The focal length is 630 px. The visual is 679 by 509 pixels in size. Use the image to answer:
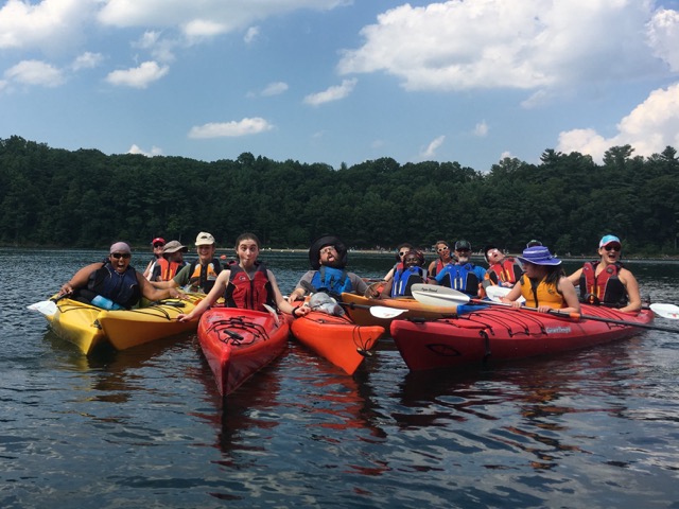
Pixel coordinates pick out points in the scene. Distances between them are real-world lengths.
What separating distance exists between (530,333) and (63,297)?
6.13 m

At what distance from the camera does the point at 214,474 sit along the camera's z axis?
163 inches

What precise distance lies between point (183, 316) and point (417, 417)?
8.15 ft

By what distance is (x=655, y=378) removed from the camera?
730 centimetres

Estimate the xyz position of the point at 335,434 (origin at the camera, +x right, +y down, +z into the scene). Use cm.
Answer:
(-3, 142, 497)

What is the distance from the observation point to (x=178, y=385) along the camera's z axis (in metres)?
6.44

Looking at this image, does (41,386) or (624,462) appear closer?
(624,462)

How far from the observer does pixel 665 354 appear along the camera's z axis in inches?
354

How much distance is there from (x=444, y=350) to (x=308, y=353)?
76.3 inches

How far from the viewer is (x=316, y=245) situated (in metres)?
8.62

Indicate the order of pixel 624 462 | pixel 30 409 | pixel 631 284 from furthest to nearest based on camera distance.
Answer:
pixel 631 284 > pixel 30 409 > pixel 624 462

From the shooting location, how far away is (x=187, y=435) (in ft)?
15.9

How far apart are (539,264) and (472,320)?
1185mm

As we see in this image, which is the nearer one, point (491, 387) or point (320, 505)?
point (320, 505)

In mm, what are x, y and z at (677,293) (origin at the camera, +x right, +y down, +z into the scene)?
(12423, 1424, 23188)

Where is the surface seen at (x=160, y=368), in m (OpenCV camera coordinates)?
(-2.07, 1.32, 7.30)

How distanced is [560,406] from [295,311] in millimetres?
3070

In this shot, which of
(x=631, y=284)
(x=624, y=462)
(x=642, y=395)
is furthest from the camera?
(x=631, y=284)

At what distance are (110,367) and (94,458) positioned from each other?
3.05 m

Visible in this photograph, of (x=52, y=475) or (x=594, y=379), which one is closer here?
(x=52, y=475)

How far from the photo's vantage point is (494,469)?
14.1 ft

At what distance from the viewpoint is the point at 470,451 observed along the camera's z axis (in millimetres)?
4629

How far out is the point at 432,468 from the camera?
14.2 feet
